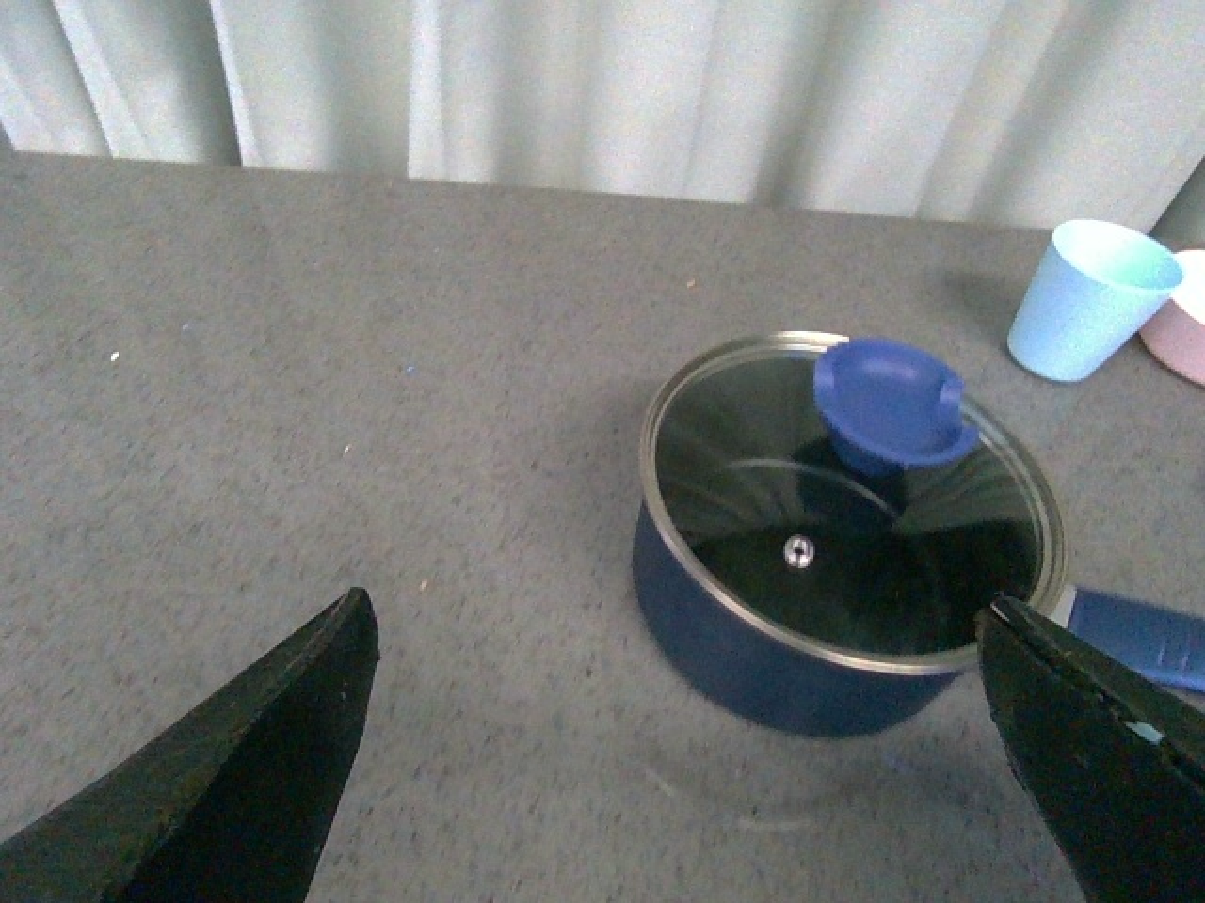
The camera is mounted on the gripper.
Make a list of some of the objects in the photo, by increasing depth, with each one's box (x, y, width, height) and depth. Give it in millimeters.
- light blue cup: [1007, 220, 177, 162], 432 mm
- pink cup: [1139, 250, 66, 136], 496 mm

